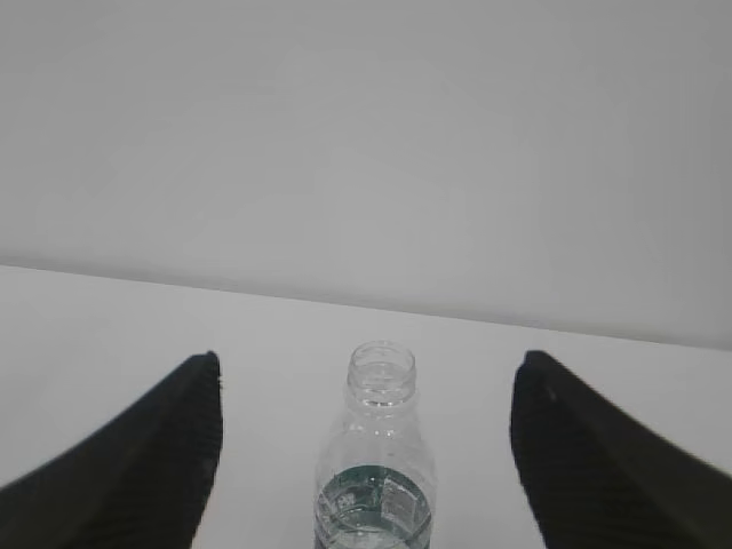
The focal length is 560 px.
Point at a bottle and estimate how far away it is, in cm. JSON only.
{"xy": [376, 469], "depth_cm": 25.1}
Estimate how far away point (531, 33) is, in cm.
44.7
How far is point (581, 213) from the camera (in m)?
0.52
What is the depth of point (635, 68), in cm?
45.1
